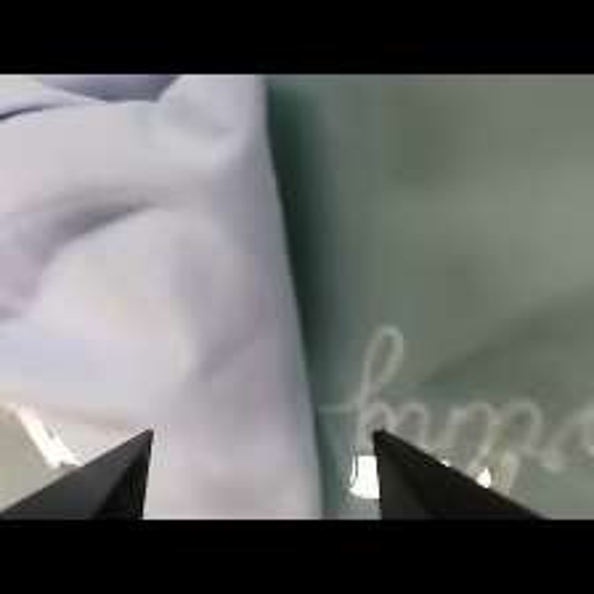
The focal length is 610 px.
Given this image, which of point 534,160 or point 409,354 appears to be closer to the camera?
point 534,160

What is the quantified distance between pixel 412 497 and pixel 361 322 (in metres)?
0.049

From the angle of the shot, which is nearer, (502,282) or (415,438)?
(502,282)

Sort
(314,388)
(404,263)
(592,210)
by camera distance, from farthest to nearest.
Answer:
(314,388) → (404,263) → (592,210)

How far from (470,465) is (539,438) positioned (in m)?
0.021

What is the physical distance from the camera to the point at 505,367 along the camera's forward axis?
0.137 m

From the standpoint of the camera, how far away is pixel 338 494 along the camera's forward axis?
0.196 m

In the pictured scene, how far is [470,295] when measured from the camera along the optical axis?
13.6 cm

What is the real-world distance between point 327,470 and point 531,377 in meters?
0.081

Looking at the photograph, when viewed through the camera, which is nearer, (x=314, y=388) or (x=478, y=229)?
(x=478, y=229)

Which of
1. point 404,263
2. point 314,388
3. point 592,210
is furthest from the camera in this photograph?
point 314,388

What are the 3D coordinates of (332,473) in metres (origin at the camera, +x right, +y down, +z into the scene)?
(0.024, 0.045, 0.194)

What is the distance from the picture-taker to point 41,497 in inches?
5.54

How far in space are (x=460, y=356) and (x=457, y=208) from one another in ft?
0.116

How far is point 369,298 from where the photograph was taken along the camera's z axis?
15.5cm

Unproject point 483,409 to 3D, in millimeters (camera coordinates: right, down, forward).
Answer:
(54, 19, 145)

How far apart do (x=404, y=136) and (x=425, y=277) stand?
0.032 meters

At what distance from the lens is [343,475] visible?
0.190 meters

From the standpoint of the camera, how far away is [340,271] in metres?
0.159

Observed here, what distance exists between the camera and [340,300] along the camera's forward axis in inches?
6.41

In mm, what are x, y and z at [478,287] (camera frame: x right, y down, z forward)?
(49, -10, 134)

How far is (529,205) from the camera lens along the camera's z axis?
0.119 meters
